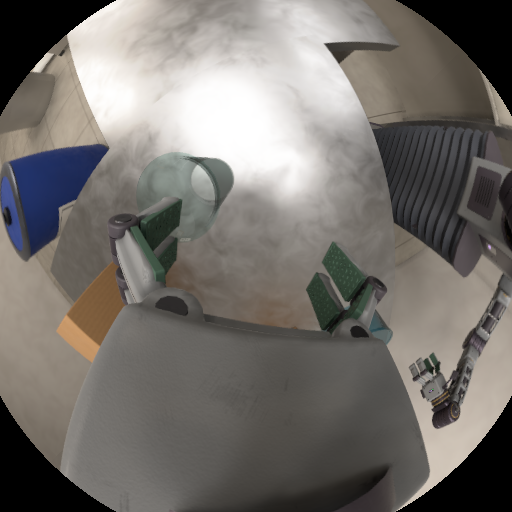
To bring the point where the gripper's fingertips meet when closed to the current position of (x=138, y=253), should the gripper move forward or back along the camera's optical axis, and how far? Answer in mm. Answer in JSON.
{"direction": "back", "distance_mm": 79}

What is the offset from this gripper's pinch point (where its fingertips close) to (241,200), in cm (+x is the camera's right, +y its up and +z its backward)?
(-2.4, 9.6, -17.8)

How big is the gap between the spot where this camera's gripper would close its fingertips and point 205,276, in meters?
0.292

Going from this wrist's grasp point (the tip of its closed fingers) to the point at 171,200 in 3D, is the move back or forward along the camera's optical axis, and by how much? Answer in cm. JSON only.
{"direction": "back", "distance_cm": 3.2}

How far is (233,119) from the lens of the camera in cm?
23.1

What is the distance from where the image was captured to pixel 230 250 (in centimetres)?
35.9

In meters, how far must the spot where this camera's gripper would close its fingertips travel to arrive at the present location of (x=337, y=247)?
0.063

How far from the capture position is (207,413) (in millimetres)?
19

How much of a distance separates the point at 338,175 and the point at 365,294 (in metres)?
0.288

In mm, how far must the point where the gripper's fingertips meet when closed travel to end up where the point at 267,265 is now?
254

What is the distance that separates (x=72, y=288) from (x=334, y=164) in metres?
0.961

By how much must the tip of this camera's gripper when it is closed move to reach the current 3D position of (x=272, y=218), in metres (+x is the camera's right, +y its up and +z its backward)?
(0.034, 0.066, -0.197)

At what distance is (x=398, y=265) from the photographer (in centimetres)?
144.0

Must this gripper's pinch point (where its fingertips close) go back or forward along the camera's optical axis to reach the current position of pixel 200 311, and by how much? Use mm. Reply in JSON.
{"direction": "back", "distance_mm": 90}

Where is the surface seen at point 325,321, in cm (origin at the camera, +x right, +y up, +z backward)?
(4.8, -4.5, -11.0)

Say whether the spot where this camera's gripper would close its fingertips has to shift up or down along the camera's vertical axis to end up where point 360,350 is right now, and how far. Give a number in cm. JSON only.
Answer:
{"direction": "down", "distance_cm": 3.1}

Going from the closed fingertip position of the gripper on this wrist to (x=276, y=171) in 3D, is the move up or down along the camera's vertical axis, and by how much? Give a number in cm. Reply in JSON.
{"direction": "up", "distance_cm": 14.3}

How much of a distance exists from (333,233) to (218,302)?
32.3 cm

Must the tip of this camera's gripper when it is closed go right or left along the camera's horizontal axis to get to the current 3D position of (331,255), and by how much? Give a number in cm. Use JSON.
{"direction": "right", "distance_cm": 5.9}

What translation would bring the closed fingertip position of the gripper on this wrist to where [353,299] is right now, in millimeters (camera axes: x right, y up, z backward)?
(63, -31, 34)
